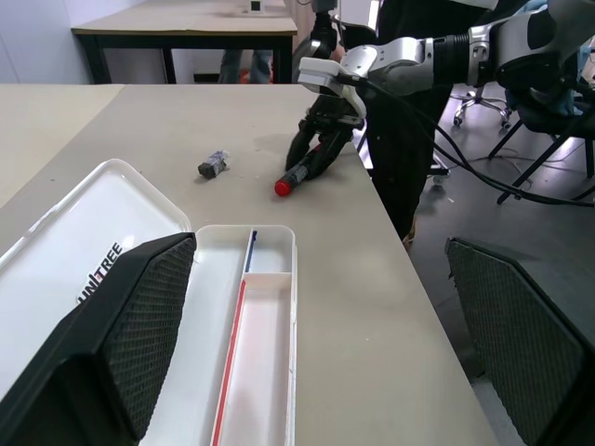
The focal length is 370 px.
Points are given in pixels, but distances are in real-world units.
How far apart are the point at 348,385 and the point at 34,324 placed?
0.17 meters

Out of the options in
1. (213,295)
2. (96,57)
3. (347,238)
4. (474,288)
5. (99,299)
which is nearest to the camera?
(99,299)

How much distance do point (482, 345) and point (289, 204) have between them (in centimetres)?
31.1

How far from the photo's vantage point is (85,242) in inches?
9.02

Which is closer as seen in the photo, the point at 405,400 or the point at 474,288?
the point at 474,288

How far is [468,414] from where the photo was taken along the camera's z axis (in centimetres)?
21.0

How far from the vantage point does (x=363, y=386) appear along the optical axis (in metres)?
0.22

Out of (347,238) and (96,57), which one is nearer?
(347,238)

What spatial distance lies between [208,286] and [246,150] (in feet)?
0.82

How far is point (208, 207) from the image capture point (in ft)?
1.23

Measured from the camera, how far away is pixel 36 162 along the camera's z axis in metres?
0.45

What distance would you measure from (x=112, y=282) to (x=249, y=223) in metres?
0.29

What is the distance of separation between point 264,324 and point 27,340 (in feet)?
0.44

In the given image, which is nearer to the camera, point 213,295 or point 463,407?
point 463,407

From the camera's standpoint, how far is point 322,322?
0.865 feet

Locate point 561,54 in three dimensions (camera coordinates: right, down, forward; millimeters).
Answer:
(242, -156, 330)

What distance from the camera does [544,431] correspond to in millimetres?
64

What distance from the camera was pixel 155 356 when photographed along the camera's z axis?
0.07 m

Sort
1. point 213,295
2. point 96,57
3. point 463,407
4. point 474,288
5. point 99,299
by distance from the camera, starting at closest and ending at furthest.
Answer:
point 99,299 < point 474,288 < point 463,407 < point 213,295 < point 96,57

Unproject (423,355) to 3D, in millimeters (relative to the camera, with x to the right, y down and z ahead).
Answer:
(85, 88, 244)

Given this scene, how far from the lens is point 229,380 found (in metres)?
0.22

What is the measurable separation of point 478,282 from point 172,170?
40.5 centimetres

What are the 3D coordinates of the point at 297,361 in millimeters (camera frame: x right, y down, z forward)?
(1, 89, 238)
